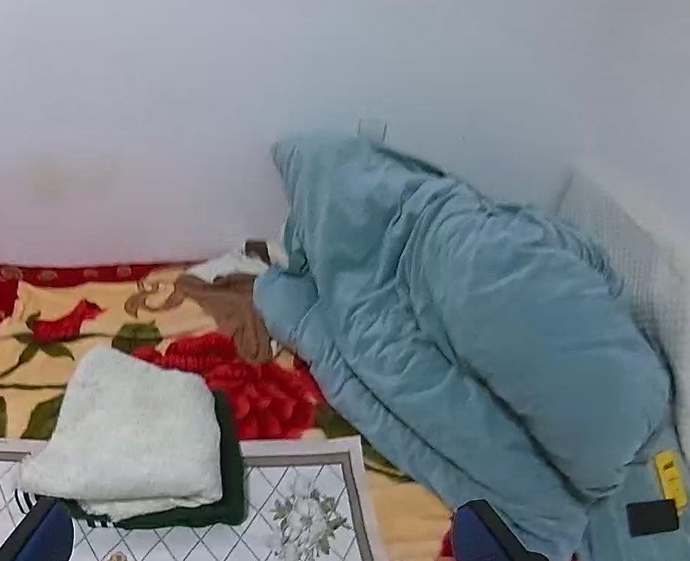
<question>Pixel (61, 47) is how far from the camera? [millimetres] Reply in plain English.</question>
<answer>The range from the camera to pixel (61, 47) is 1015 mm.</answer>
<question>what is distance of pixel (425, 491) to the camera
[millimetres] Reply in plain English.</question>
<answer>Pixel (425, 491) is at a depth of 905 mm.</answer>
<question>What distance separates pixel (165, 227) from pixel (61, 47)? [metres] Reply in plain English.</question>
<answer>The distance separating pixel (165, 227) and pixel (61, 47) is roughly 0.694 m.</answer>
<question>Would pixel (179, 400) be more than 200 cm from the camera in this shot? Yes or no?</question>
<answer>No.</answer>
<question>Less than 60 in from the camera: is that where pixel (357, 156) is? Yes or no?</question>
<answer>Yes.</answer>
